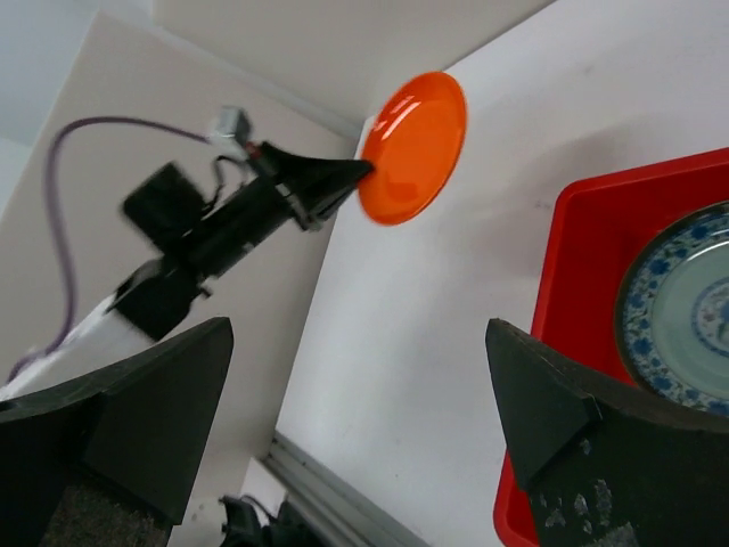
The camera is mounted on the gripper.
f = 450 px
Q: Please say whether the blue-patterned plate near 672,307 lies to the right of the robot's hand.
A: yes
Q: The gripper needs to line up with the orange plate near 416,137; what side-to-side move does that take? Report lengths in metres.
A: right 0.045 m
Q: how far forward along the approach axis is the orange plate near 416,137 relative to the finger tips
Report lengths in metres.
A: approx. 0.308 m
